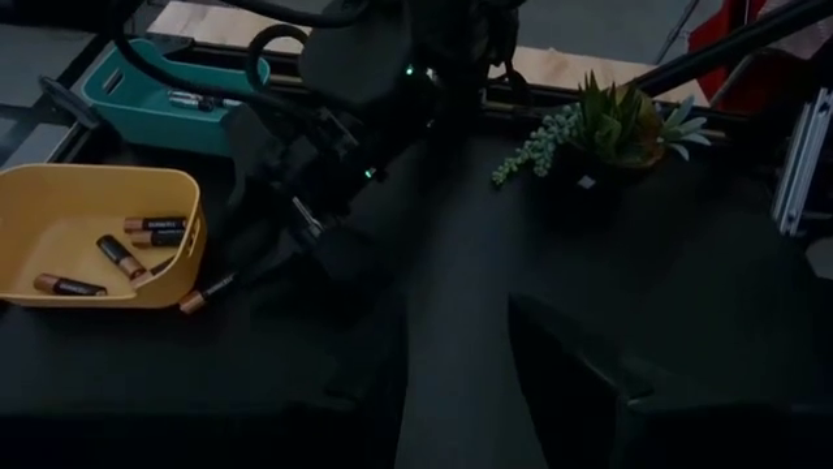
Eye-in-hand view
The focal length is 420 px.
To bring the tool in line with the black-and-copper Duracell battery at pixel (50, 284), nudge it left.
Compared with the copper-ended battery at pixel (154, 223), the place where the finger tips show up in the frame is lower.
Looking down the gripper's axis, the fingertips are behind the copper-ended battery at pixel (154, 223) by 24.5 cm.
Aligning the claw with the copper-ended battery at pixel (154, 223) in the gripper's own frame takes 23.9 cm to the left and 5.5 cm down.
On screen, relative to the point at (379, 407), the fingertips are higher.
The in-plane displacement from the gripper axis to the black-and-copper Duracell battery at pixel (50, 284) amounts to 29.6 cm to the left and 8.8 cm down.
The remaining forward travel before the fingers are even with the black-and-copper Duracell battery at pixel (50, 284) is 19.3 cm.
